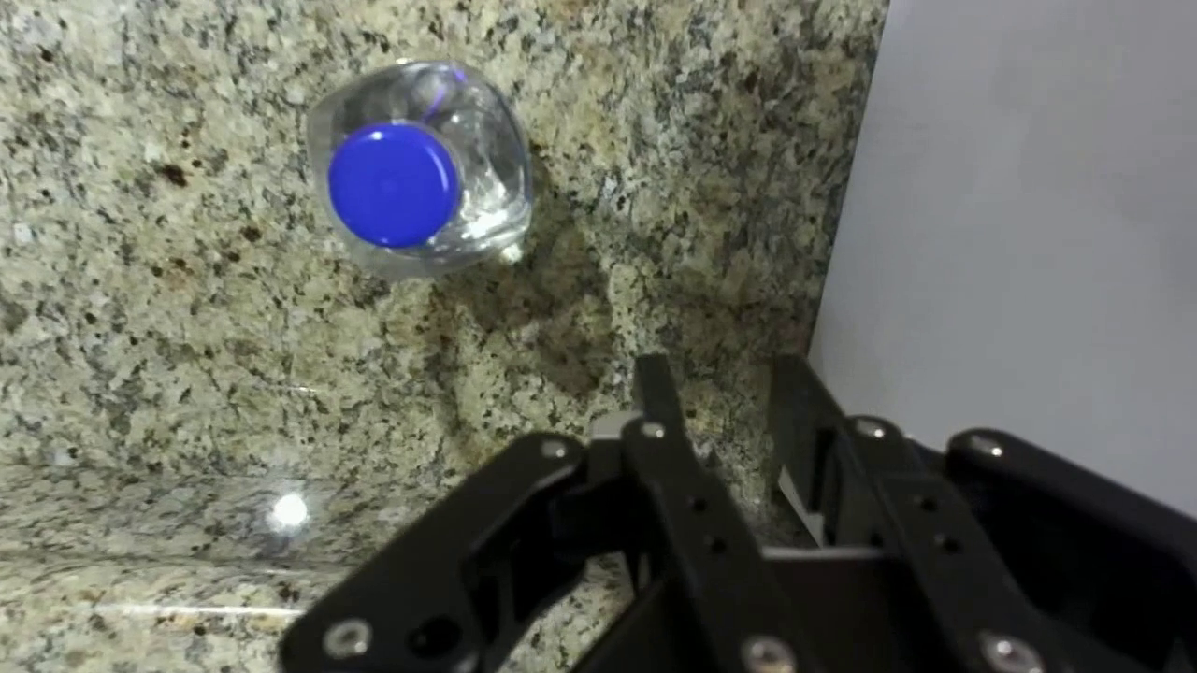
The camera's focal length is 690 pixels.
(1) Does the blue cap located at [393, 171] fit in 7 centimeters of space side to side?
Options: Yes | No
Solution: Yes
